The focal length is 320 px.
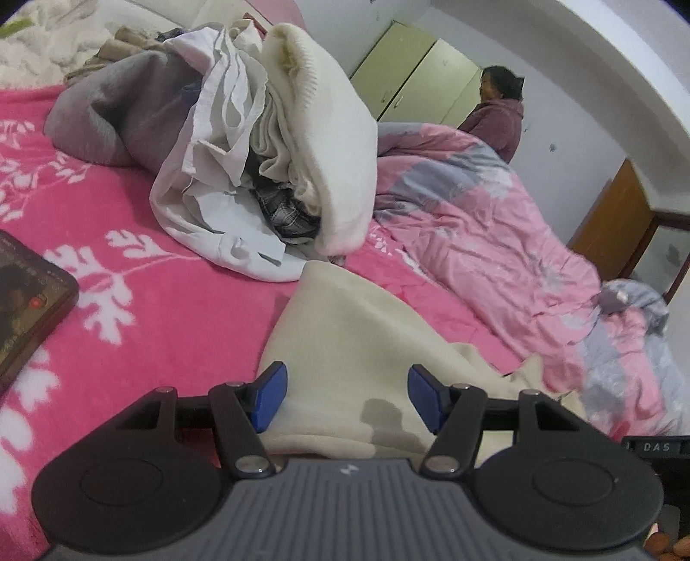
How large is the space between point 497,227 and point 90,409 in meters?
0.871

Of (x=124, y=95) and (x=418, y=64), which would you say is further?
(x=418, y=64)

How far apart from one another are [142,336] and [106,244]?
0.252 ft

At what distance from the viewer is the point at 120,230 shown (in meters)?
0.172

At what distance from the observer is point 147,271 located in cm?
16.1

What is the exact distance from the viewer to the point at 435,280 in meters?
0.650

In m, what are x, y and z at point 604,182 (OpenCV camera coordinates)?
(2.143, -0.946, 1.909)

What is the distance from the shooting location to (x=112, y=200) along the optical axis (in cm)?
19.0

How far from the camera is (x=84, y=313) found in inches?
4.34

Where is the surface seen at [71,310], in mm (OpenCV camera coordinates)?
(-123, 6, 105)

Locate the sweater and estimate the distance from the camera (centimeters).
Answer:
(357, 345), 17.2 centimeters

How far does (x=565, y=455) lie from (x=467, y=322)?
0.479 m

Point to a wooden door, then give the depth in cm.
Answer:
(616, 225), 182.0 cm

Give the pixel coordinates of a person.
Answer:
(495,116)

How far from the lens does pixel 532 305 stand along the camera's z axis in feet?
1.968

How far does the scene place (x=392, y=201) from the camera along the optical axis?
0.807 meters

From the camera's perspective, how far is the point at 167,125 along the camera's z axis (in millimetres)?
228

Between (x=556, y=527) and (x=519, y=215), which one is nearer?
(x=556, y=527)

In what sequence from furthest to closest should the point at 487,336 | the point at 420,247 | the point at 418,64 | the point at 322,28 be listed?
the point at 418,64 > the point at 322,28 > the point at 420,247 > the point at 487,336

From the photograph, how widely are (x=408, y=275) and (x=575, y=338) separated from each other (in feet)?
1.396
